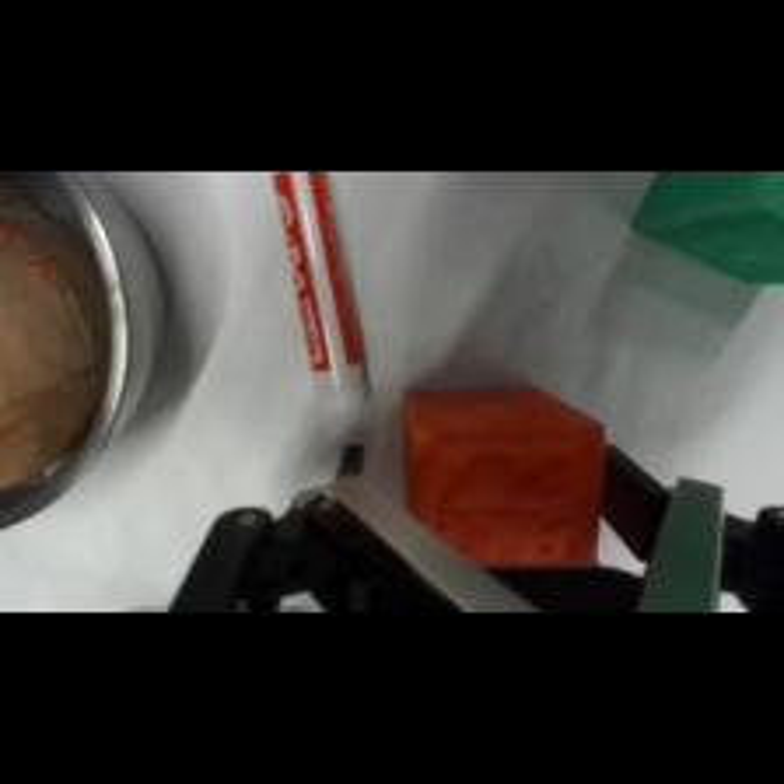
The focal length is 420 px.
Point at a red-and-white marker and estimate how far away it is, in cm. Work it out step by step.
Position in the image: (334, 341)
Edge pixels: (299, 294), (344, 285)
Span in pixels = √((344 − 299)² + (294 − 285)²) = 46 px
True span ≈ 1.5 cm
Distance from the camera = focal length × true span / span in pixels = 420 × 1.5 / 46 = 13.7 cm
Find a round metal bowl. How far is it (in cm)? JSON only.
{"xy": [134, 299], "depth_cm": 12.1}
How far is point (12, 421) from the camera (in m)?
0.100
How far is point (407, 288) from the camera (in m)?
0.159
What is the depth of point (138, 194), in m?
0.149
